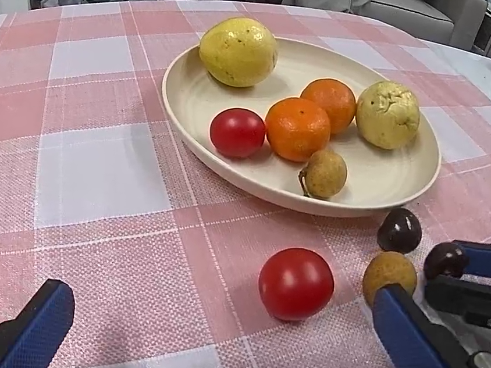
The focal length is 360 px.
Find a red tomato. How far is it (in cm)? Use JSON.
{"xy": [296, 283], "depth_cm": 13.2}
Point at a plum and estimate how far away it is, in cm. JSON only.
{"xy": [444, 260], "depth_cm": 14.6}
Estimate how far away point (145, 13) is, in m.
0.372
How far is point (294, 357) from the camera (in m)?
0.134
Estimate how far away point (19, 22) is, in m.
0.333
